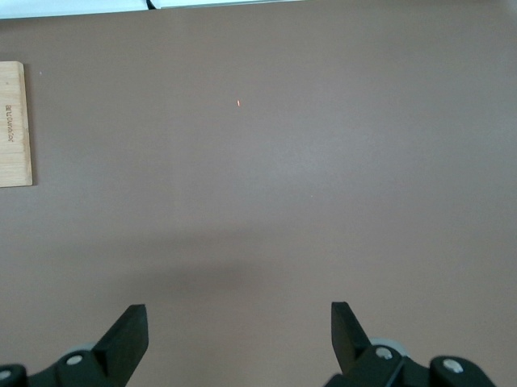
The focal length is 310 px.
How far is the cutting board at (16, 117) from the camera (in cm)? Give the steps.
Actual size ≈ 23.7 cm
Opposite edges: (16, 62), (16, 185)
Apparent size = 185 - 62 = 123 px
Distance from the camera = focal length · actual size / apparent size = 310 · 23.7 / 123 = 59.7 cm
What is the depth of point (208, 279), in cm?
61.4
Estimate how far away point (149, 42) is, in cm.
61.0
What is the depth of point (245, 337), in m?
0.62
